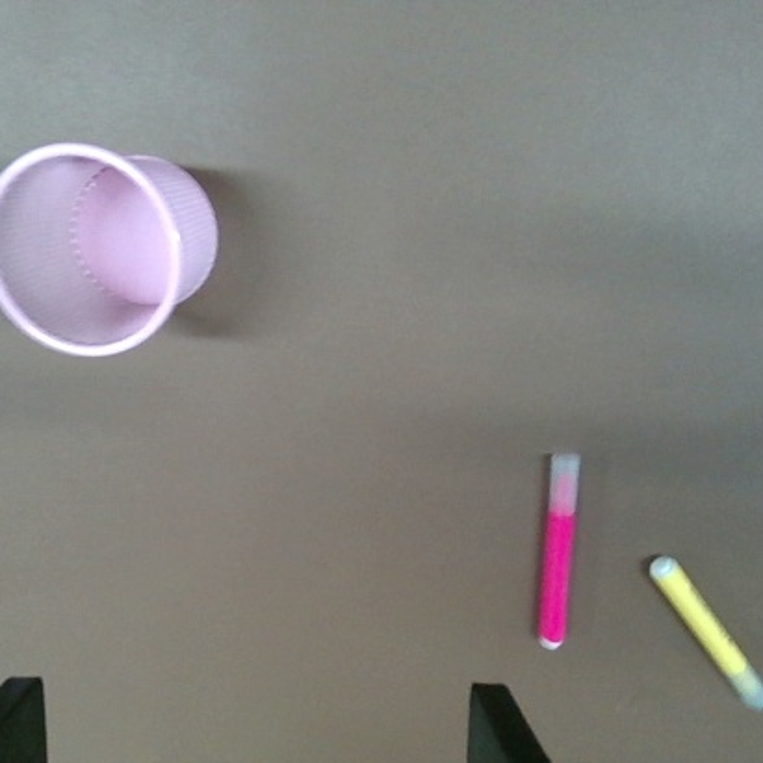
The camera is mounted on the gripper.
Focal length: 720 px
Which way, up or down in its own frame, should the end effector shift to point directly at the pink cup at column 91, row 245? up
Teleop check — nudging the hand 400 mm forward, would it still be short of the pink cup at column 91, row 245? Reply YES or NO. NO
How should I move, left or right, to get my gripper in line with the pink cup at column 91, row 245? left
